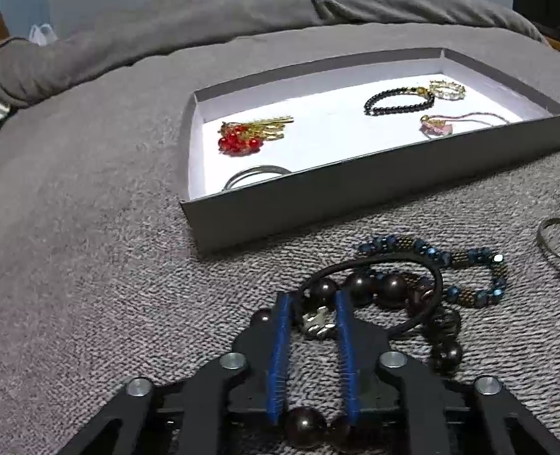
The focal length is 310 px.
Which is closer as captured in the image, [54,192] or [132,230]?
[132,230]

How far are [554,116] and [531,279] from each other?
0.140 meters

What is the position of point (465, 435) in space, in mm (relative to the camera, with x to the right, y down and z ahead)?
(45, 53, 55)

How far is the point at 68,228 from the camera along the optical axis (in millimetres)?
205

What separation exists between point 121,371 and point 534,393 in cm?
16.7

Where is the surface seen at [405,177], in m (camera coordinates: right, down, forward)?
(0.066, -0.027, 0.156)

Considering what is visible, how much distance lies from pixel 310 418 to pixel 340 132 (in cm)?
20.8

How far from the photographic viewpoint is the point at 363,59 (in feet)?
0.946

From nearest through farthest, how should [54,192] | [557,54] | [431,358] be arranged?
[431,358]
[54,192]
[557,54]

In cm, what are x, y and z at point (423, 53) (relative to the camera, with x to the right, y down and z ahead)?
(16.0, -20.2, 29.1)

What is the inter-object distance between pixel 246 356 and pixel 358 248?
8.3cm

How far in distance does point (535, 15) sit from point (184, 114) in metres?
1.827

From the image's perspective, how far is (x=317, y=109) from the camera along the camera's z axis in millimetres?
274

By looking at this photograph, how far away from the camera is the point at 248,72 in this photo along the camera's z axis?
0.400 m

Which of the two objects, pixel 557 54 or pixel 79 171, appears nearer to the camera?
pixel 79 171

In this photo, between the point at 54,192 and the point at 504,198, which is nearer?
the point at 504,198

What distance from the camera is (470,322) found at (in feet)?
0.345

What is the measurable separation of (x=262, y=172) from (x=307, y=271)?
0.304ft

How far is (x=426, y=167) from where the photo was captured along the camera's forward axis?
15.4cm

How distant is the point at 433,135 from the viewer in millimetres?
213

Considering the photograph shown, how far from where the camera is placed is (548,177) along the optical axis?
0.155 meters

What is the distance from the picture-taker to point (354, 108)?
264mm

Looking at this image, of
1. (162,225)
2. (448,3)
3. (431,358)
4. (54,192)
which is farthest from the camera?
(448,3)
